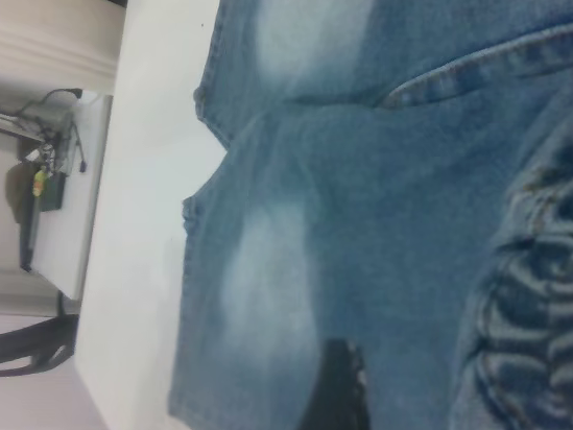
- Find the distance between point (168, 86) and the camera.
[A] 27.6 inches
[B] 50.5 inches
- [A] 27.6 inches
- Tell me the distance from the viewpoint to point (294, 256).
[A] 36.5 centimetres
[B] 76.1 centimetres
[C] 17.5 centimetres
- [A] 36.5 centimetres
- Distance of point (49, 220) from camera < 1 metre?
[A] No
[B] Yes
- [A] No
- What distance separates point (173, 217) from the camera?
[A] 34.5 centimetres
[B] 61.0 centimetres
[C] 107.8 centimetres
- [B] 61.0 centimetres
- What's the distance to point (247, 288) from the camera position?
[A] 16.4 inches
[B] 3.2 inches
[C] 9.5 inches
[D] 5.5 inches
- [A] 16.4 inches
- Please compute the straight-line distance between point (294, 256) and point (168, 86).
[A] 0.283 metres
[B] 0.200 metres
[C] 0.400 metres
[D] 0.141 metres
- [C] 0.400 metres
